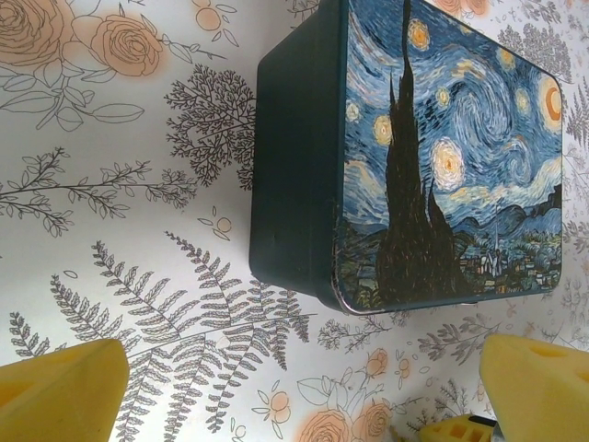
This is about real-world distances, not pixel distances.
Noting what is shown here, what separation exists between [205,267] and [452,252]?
0.372 ft

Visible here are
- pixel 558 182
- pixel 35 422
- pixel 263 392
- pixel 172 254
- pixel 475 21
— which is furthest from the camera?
pixel 475 21

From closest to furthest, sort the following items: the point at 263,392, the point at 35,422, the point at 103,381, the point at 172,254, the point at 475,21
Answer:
the point at 35,422 → the point at 103,381 → the point at 172,254 → the point at 263,392 → the point at 475,21

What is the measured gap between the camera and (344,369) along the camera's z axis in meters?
0.22

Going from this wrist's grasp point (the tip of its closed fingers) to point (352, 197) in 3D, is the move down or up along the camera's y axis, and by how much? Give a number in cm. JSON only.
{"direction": "up", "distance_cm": 4.3}

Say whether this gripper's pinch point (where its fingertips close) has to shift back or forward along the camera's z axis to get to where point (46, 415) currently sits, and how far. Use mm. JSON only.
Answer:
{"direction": "back", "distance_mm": 28}

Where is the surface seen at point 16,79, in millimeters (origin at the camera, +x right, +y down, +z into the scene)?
(-107, -54, 135)

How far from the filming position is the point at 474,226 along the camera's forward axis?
0.541ft

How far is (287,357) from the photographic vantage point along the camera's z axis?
19.6 centimetres

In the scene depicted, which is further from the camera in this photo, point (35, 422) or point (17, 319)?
point (17, 319)

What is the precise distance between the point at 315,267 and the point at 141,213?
0.08m

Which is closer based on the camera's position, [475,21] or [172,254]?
[172,254]

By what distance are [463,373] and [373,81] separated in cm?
24.9

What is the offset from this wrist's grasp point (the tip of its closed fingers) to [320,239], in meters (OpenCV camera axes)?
(0.006, -0.028, 0.033)

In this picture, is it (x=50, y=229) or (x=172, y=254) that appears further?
(x=172, y=254)

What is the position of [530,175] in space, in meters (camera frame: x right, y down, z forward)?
(0.127, -0.025, 0.194)

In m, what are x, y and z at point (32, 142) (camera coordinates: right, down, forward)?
(-0.103, -0.031, 0.138)

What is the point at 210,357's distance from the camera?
173mm

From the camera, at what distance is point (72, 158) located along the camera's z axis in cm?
14.4

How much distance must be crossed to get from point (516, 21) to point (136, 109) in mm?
364

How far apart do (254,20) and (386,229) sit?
136mm

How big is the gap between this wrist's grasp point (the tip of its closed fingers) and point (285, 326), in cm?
10.5

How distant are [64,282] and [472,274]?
0.17m

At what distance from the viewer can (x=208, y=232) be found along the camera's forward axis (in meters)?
0.17

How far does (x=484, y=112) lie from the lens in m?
0.17

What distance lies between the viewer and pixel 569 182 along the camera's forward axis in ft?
1.29

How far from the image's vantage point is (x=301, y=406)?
0.656ft
